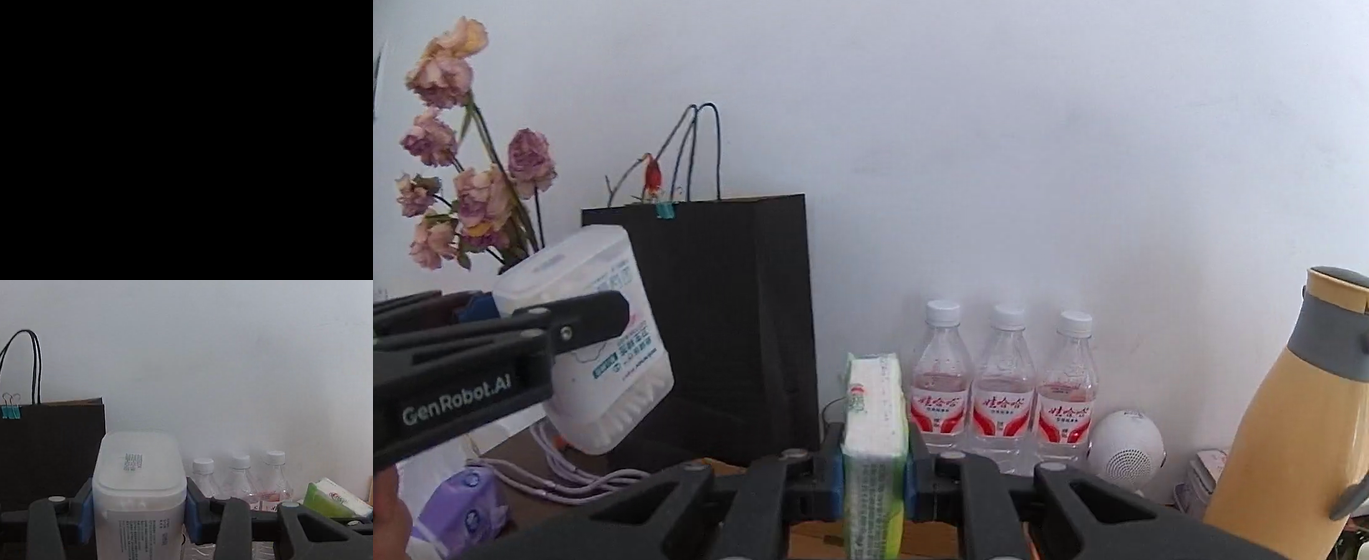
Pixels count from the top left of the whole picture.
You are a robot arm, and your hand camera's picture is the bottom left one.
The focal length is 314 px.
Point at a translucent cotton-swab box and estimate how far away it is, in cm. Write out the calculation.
Position in the image: (137, 500)
Endpoints: (94, 501), (185, 501)
Span in the image = 185 − 94 = 91 px
Actual span ≈ 3.6 cm
Distance from the camera = focal length × actual span ÷ span in the image = 314 × 3.6 ÷ 91 = 12.4 cm
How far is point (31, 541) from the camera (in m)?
0.074
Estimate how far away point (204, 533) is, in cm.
10.5
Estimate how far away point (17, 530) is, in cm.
9.3
